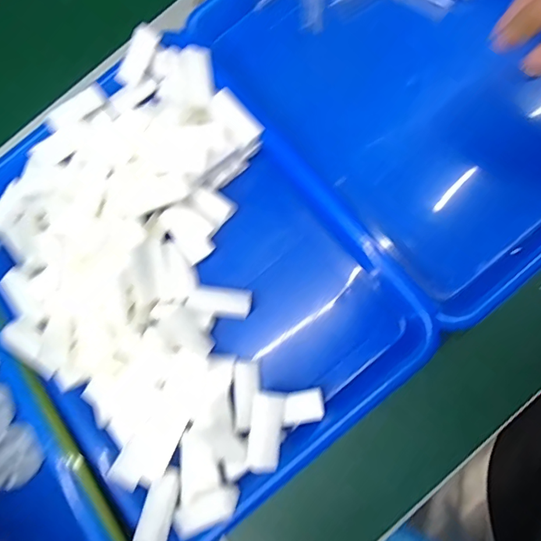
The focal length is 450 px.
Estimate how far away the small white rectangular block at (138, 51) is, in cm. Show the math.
Endpoints: (151, 26), (125, 86)
True span ≈ 5.2 cm
Apparent span = √((151 - 125)² + (86 - 26)²) = 65 px
Depth = focal length × true span / apparent span = 450 × 5.2 / 65 = 36.0 cm
